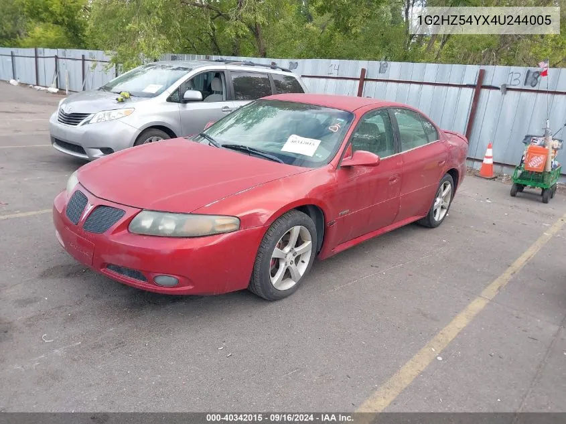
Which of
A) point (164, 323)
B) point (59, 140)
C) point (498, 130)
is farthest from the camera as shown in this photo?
point (498, 130)

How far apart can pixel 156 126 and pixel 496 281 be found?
5.18 m

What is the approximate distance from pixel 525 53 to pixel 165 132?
15.4 meters

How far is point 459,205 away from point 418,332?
4.20 meters

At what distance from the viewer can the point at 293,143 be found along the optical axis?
4.18 meters

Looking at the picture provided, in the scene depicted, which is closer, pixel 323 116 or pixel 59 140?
pixel 323 116

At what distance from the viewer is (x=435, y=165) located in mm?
5379

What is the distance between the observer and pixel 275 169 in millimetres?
3795

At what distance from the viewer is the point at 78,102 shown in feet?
23.0

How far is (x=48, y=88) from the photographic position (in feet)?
75.6

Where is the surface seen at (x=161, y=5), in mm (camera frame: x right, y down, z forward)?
(-3860, -6590, 14836)

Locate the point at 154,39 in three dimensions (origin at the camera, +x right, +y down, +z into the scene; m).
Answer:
(-4.15, -5.55, 15.02)

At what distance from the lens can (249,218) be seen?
3293 mm

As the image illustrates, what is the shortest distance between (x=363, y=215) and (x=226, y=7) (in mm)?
16621

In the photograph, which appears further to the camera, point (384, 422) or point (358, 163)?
point (358, 163)

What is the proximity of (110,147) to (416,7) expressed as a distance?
1897 centimetres

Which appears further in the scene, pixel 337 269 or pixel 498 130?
pixel 498 130

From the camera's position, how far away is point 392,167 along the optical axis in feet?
15.2

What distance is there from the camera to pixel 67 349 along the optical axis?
2920 millimetres

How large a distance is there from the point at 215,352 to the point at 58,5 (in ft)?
127

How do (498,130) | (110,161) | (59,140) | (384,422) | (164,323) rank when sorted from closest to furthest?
(384,422)
(164,323)
(110,161)
(59,140)
(498,130)

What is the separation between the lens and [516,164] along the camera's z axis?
9633 millimetres

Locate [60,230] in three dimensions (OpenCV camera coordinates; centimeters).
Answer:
(-168, 14, 353)
